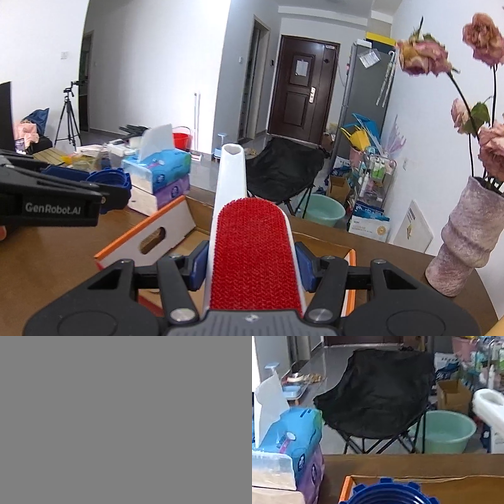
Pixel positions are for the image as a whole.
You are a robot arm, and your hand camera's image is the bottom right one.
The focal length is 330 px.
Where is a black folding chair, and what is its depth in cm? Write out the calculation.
Location: (377, 401)
Endpoints: (313, 399), (428, 399)
Size in the image = 428 − 313 = 115 px
Physical size ≈ 54.8 cm
Distance = focal length × physical size / size in the image = 330 × 54.8 / 115 = 157.3 cm
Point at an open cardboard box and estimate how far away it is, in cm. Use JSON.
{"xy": [482, 489], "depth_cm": 41.7}
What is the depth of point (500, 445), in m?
1.663
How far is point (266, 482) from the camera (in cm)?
39.1
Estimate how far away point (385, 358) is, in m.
1.696
